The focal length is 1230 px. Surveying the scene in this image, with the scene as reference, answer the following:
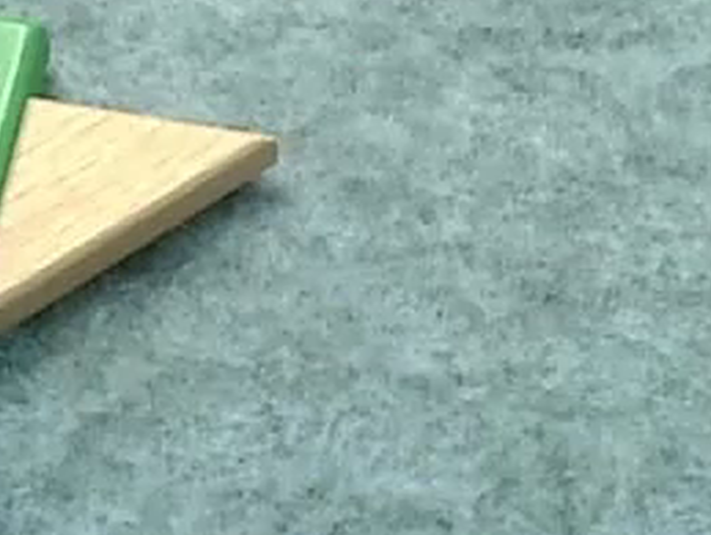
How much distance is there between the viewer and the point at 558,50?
190 mm

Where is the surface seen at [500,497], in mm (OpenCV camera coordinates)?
(19, 31, 164)

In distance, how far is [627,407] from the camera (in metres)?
0.170

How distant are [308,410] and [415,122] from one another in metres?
0.047

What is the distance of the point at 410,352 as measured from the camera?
170 millimetres

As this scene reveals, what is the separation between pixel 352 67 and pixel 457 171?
2.3 centimetres

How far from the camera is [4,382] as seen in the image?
164mm

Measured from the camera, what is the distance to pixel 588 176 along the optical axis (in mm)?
183

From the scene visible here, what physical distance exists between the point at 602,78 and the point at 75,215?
0.081m

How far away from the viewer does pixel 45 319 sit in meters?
0.168

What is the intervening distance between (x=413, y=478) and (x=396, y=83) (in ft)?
0.196

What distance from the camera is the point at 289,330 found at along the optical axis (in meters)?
0.170

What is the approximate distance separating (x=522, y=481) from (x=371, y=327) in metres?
0.029

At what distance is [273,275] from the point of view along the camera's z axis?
17.3 centimetres

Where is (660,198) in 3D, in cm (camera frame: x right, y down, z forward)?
(4.4, -1.0, 18.2)

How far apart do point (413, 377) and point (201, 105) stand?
0.167 ft

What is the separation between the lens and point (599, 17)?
0.193 m

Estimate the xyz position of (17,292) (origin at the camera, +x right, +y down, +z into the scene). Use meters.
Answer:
(-0.043, 0.003, 0.159)
